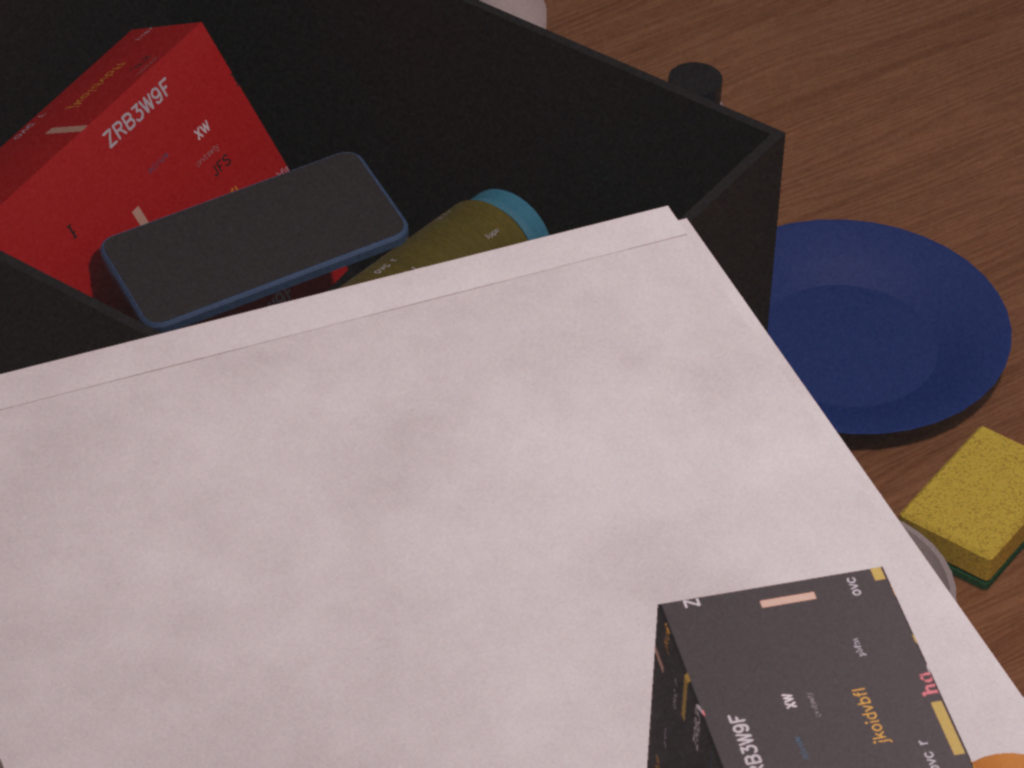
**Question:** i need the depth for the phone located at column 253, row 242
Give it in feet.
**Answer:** 5.2 feet.

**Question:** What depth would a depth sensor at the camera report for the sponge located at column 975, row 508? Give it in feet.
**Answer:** 5.4 feet.

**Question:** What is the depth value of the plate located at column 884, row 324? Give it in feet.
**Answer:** 5.8 feet.

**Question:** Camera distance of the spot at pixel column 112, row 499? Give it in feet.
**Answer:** 3.2 feet.

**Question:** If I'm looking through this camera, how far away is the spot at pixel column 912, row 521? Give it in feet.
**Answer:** 5.4 feet.

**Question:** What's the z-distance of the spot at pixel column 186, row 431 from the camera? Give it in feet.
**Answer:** 3.3 feet.

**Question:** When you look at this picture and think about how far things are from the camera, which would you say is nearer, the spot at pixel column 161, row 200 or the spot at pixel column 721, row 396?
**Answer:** The spot at pixel column 721, row 396.

